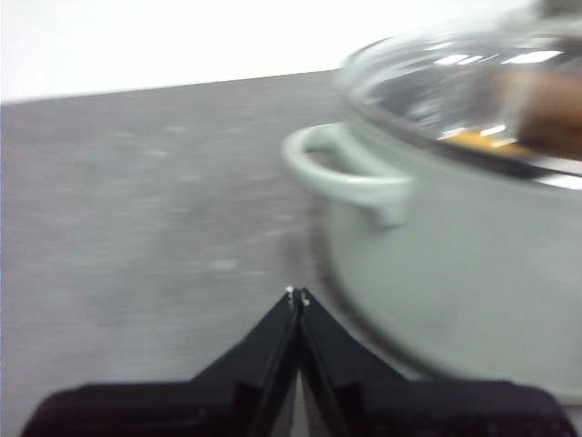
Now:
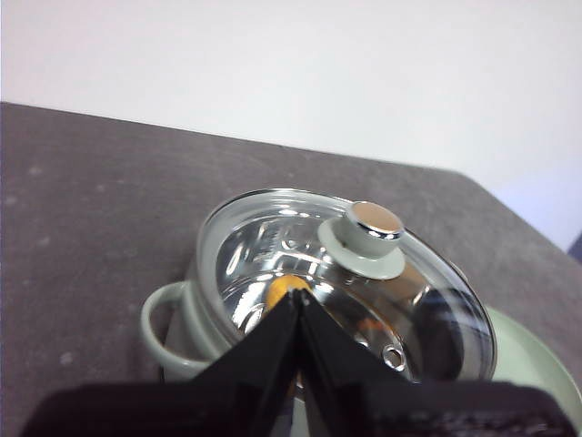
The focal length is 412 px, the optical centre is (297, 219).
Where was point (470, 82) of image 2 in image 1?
out of view
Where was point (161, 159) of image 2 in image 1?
[289, 98]
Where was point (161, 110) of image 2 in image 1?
[281, 57]
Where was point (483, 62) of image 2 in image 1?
out of view
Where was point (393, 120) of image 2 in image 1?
out of view
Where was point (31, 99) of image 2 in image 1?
[166, 77]
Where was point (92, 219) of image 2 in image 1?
[232, 154]
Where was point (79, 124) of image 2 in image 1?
[210, 88]
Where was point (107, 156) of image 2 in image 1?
[239, 105]
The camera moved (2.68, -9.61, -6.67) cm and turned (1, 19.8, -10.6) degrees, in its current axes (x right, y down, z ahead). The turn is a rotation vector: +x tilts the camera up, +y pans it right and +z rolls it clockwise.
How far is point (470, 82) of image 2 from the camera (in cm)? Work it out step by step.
Match in image 1: out of view, so can't triangulate
Estimated depth ≈ 92.1 cm
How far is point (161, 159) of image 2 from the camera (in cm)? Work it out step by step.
Match in image 1: (289, 98)
Lens distortion: small
With the camera's turn undone = (289, 98) rotated by (-1, -19.8, 10.6) degrees = (165, 86)
Shift in y = 86 - 159 = -73 px
Pixels from centre = 86 - 219 = -133 px
Depth = (focal length * move down - pixels from centre * move ahead) / shift = (412 * (-9.61) - (-133) * (-6.67)) / (-73) = (-3959.32 - 887.11) / (-73) = -4846.43 / (-73) = 66.4 cm
